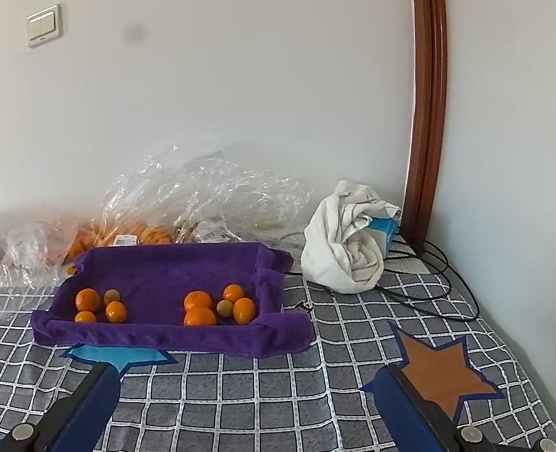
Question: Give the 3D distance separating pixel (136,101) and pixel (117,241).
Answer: Roughly 291 millimetres.

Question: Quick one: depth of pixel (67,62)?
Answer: Roughly 500 millimetres.

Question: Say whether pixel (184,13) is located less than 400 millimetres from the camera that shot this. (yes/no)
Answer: No.

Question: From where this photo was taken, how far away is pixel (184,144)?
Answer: Roughly 617 millimetres.

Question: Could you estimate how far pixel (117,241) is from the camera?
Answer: Roughly 568 millimetres.

